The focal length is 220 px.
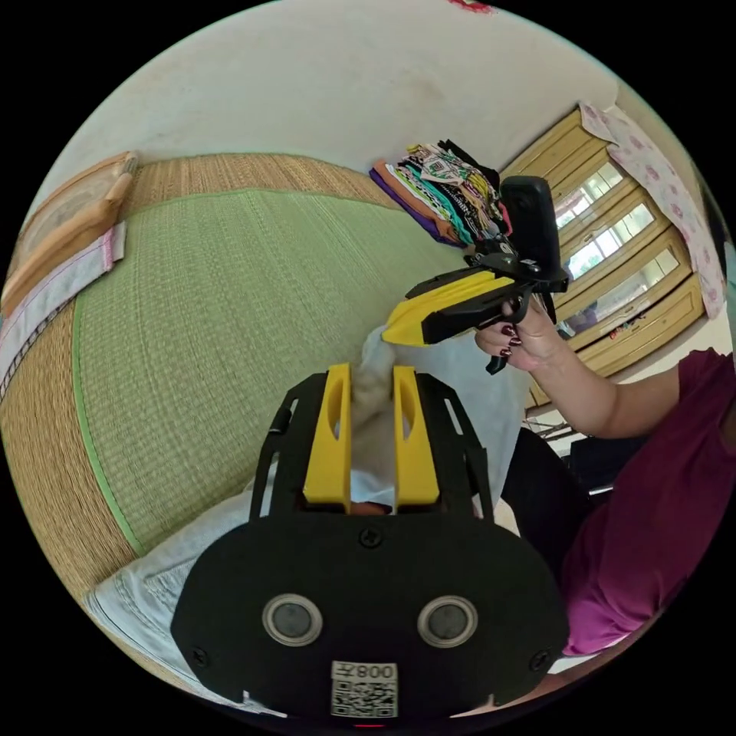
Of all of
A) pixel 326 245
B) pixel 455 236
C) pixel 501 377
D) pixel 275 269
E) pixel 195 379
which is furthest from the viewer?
pixel 455 236

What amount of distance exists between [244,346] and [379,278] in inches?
15.51

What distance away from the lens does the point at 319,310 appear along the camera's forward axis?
0.40m

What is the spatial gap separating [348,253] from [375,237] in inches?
7.49

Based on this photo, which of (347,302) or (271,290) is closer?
(271,290)

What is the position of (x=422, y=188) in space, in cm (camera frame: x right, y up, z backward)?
(26.0, 95.2, -83.9)

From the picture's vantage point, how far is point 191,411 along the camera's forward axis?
22.0 centimetres

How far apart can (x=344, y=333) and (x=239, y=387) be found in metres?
0.22

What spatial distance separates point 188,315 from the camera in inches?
10.06

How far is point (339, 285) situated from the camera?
453 millimetres

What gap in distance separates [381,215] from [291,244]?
0.53 m

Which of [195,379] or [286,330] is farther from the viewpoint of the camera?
[286,330]

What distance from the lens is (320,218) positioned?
0.52 m

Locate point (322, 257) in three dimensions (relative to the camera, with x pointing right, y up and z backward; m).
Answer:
(-0.117, 0.277, -0.461)

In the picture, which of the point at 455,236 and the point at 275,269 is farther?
the point at 455,236

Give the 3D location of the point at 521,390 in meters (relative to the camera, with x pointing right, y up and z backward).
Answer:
(0.575, -0.059, -0.712)

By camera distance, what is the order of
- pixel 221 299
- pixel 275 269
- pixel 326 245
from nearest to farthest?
pixel 221 299 < pixel 275 269 < pixel 326 245

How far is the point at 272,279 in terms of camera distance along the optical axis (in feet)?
1.20

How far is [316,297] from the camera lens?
15.94 inches

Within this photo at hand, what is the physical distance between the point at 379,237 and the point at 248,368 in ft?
2.01

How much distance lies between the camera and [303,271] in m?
0.41

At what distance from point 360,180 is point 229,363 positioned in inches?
45.01

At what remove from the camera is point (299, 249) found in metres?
0.43
